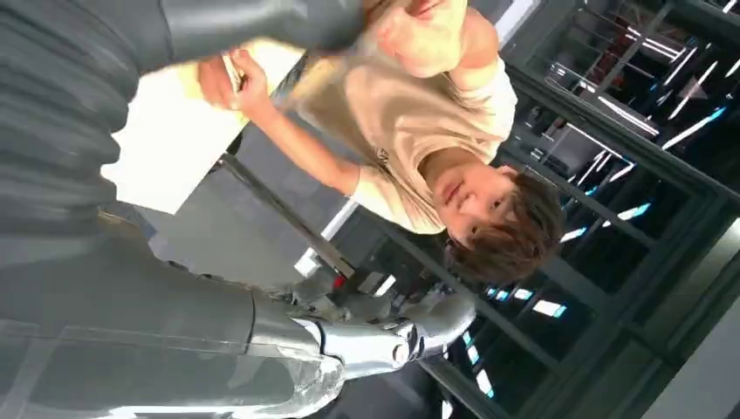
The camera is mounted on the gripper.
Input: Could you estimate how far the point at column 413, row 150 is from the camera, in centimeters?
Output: The point at column 413, row 150 sits about 74 cm away.
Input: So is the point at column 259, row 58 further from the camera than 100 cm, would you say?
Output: No.
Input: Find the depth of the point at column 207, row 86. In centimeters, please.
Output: 49 cm from the camera.
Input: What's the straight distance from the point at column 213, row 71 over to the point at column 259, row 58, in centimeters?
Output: Close to 10 cm.
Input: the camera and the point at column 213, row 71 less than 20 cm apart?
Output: No.
